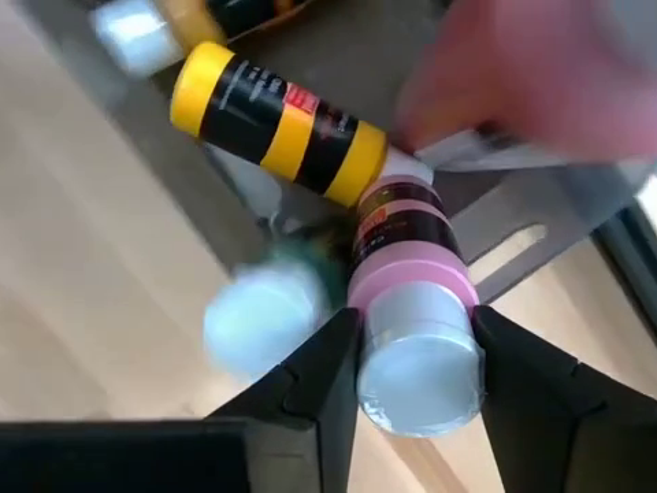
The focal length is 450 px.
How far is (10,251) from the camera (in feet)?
0.697

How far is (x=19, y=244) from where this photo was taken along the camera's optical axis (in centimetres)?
21.2

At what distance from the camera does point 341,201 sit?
17.1 centimetres

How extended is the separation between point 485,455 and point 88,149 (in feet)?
0.780

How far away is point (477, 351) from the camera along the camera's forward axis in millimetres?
84

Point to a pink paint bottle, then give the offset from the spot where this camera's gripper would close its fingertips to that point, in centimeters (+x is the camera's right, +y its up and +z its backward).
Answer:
(403,254), offset (-0.4, 1.7, 0.0)

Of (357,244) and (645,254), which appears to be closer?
(357,244)

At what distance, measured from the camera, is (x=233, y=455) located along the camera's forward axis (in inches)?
1.40

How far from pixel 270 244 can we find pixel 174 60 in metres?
0.084

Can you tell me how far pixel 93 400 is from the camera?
21.9 centimetres

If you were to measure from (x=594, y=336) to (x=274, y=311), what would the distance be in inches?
6.93

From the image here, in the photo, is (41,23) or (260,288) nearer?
(260,288)

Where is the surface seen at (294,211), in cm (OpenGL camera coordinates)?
(-1.5, 1.6, -20.6)

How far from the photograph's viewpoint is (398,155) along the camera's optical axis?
0.165 meters

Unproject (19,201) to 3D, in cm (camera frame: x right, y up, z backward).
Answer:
(-13.5, 2.0, -21.0)

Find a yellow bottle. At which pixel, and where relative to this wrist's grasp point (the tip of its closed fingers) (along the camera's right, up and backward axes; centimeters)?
(279, 130), offset (-3.9, 5.9, -5.1)

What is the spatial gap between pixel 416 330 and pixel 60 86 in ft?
0.647

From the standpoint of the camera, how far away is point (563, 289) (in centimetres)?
20.6

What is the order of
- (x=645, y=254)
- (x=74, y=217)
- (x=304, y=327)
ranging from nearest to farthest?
1. (x=304, y=327)
2. (x=645, y=254)
3. (x=74, y=217)
